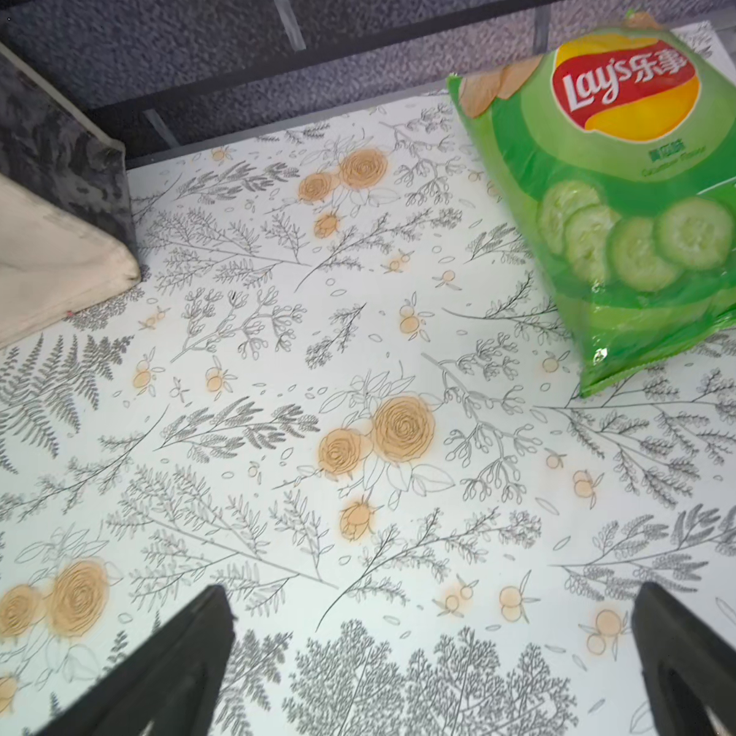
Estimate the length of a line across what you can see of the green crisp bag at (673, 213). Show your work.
Real size ≈ 17.1 cm
Edges: (592, 32), (725, 327)
Apparent size = √((725 - 592)² + (327 - 32)²) = 324 px
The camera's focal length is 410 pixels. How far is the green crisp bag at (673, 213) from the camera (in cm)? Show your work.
Distance = focal length × real size / apparent size = 410 × 17.1 / 324 = 21.6 cm
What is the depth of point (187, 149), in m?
0.38
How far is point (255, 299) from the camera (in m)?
0.30
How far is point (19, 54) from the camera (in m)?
0.31
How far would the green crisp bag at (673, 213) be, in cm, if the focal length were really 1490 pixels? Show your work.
Distance = focal length × real size / apparent size = 1490 × 17.1 / 324 = 78.6 cm
